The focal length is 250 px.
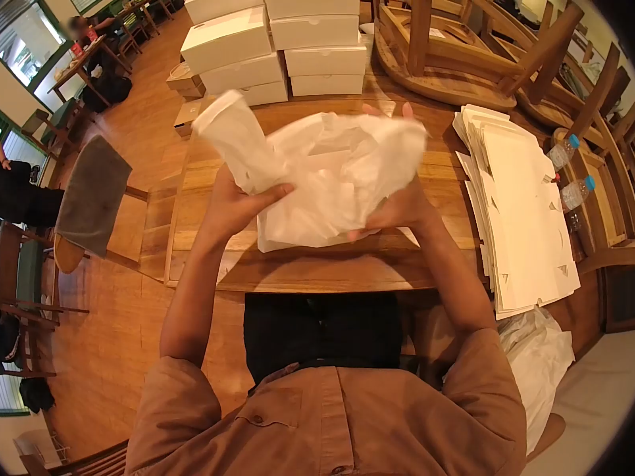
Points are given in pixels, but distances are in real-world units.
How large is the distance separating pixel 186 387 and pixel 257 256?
240mm

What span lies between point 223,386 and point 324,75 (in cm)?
138.5

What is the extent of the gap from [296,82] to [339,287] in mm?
439

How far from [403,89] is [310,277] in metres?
0.515

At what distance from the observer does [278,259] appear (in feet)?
1.302

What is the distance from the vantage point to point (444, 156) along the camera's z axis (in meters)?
0.450

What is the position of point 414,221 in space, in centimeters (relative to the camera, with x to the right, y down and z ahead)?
(12.3, -2.0, 29.4)

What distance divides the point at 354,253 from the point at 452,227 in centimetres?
20.1

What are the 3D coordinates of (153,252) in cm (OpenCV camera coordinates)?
(-59.9, 5.4, 75.5)

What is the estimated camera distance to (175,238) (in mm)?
418

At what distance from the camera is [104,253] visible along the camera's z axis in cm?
58.8

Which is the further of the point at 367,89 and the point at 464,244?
the point at 367,89

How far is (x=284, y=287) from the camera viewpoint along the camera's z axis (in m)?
0.385

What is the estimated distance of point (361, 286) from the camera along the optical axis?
1.253 ft

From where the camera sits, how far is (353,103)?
51.5 cm

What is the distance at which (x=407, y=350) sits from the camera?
61.6 centimetres

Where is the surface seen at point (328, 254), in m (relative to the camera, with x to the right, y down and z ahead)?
(0.017, 0.027, 0.398)

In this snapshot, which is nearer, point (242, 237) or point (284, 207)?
point (284, 207)

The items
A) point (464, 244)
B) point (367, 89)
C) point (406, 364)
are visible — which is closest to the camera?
point (464, 244)

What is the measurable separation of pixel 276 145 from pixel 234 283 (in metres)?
0.238

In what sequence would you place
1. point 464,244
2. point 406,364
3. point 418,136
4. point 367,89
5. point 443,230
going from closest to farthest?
point 418,136, point 443,230, point 464,244, point 367,89, point 406,364

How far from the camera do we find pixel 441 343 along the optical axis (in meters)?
0.579
